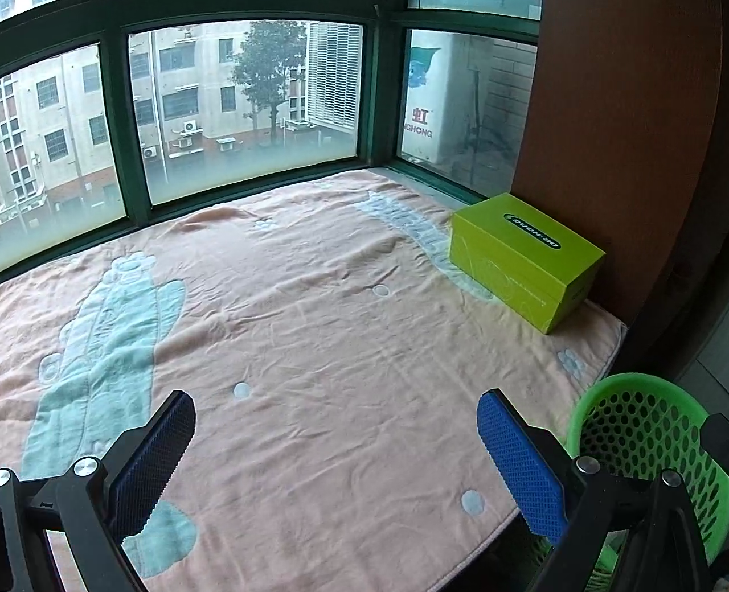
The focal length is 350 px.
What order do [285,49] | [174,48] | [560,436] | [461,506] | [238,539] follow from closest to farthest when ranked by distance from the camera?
[238,539]
[461,506]
[560,436]
[174,48]
[285,49]

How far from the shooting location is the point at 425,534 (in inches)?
9.35

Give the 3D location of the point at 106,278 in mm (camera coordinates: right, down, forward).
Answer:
(-421, -30, 462)

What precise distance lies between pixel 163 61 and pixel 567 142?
28.29 inches

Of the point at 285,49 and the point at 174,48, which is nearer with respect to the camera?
the point at 174,48

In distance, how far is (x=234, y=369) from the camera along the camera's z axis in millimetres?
360

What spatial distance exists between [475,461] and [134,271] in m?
0.553

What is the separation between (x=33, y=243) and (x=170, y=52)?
47.3 cm

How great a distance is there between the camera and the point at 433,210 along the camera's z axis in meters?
0.707

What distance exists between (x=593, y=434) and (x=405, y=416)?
0.271m

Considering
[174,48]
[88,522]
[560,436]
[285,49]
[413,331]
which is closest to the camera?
[88,522]

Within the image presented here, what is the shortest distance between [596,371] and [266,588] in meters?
0.439

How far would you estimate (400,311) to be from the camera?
45.4 cm

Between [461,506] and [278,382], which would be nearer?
[461,506]

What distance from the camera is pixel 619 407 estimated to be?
13.41 inches

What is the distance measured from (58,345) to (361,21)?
2.945ft

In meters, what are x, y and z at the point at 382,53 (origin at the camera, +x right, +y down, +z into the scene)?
(0.058, -0.603, 0.722)

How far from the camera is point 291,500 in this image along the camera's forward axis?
10.03 inches

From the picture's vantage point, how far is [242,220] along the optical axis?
626 mm

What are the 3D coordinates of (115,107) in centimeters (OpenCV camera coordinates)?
(-43.5, -34.2, 44.0)

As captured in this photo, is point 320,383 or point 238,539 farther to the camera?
point 320,383

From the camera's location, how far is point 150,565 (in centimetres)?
18.1

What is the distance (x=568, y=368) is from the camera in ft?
1.275
